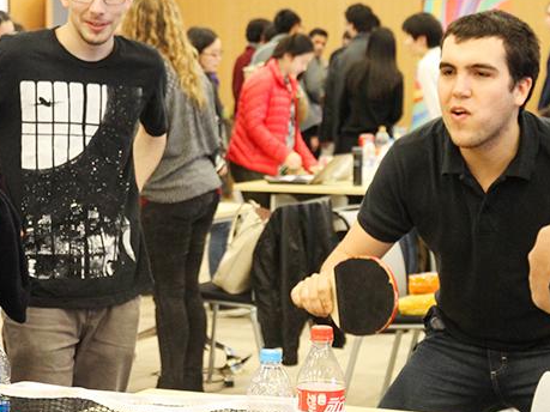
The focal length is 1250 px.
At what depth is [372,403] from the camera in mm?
5998

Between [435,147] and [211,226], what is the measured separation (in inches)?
113

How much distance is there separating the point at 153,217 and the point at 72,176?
1.92 meters

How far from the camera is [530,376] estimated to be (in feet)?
11.0

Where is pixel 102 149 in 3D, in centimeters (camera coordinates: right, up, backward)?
(-50, 16, -361)

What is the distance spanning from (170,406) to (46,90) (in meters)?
1.54

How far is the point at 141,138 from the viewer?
4.12 metres

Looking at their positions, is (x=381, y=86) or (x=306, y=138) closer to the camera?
(x=381, y=86)

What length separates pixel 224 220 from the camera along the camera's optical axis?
21.0 ft

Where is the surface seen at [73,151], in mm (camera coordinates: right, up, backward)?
(-576, 156, -3564)

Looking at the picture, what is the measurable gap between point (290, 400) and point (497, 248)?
1.39 meters

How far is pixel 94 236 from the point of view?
11.8ft

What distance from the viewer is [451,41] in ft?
11.6

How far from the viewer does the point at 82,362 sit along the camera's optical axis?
12.1 feet

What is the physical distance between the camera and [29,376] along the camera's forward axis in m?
3.58

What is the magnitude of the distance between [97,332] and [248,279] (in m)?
2.10

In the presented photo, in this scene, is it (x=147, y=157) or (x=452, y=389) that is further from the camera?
(x=147, y=157)

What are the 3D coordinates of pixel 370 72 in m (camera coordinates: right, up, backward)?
(0.70, 0.98, -9.16)

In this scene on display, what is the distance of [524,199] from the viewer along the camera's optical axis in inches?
134

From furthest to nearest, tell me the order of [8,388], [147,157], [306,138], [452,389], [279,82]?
[306,138] > [279,82] > [147,157] > [452,389] > [8,388]

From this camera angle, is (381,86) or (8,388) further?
(381,86)

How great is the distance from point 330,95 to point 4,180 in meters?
6.94

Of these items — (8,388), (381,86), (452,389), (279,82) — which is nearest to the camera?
(8,388)
